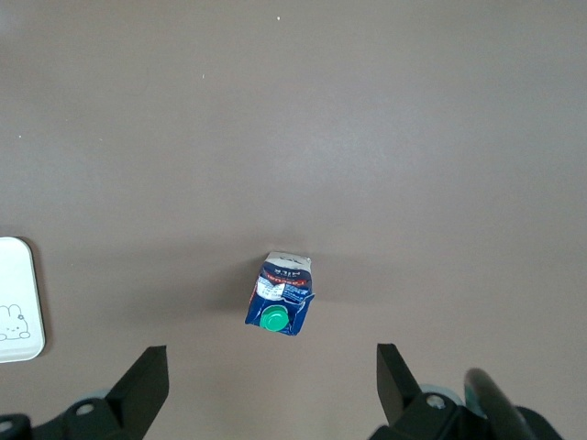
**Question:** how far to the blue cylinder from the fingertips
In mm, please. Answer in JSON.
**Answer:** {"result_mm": null}

**Question:** Please find the distance between the milk and the gripper's fingertips. In mm, please. Answer in JSON.
**Answer:** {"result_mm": 268}

